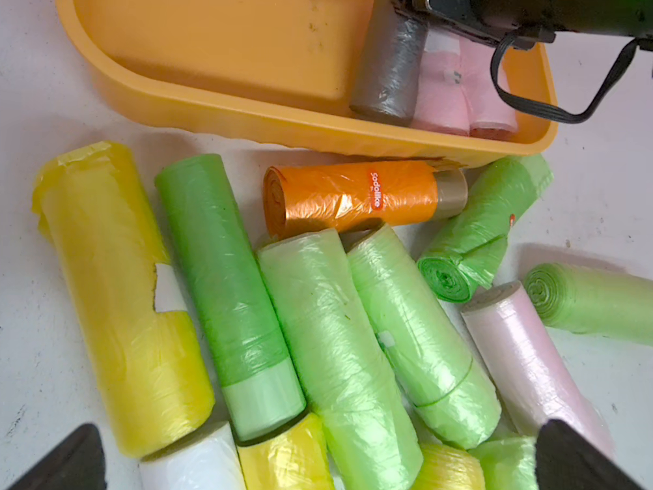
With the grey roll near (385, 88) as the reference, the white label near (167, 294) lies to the left in the picture.
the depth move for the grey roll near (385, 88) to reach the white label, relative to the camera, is closer
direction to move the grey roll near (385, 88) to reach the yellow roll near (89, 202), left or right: left
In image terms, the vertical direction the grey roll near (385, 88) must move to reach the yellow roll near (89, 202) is down.
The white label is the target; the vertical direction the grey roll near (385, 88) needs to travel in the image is down.
